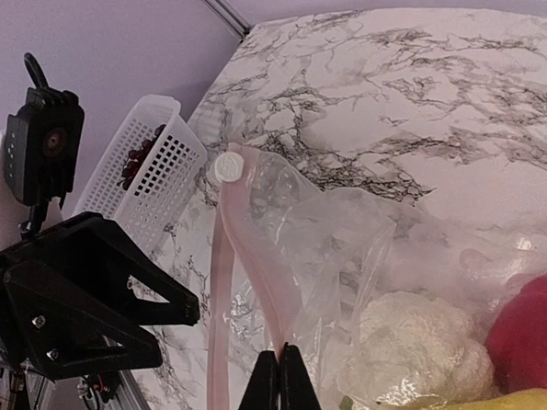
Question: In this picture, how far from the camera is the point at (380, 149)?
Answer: 0.326 meters

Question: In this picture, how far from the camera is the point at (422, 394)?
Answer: 0.150 meters

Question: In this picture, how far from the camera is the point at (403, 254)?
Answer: 0.268 meters

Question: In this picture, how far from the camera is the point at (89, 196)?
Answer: 0.598 meters

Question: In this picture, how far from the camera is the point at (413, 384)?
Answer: 0.156 meters

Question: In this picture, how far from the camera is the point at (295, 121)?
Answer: 0.425 meters

